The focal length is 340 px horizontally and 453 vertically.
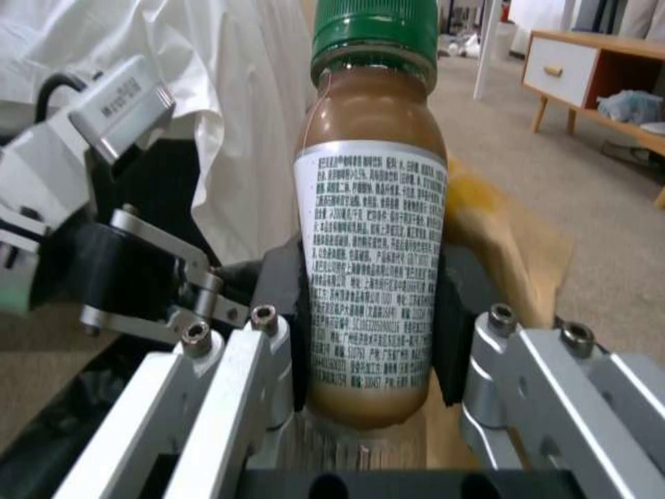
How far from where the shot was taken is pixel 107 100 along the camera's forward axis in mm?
157

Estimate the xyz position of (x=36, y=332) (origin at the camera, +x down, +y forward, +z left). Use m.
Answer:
(0.130, 0.696, 0.614)

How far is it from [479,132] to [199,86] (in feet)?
5.561

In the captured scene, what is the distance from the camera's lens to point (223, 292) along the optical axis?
189 mm

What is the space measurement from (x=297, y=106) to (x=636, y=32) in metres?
2.081

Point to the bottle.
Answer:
(370, 277)

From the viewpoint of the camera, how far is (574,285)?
2.876 ft

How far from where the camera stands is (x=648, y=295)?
2.802ft

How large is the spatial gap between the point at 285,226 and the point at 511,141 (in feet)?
4.865

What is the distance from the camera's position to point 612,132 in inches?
73.38

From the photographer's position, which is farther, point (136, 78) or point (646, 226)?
point (646, 226)

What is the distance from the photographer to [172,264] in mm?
159

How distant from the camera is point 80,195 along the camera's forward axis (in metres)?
0.148

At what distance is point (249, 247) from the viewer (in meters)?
0.560

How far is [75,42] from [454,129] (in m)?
1.732

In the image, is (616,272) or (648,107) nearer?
(616,272)

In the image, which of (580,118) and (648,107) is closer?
(648,107)

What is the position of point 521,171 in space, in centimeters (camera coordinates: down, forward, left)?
(-24.6, 142.6, -80.1)
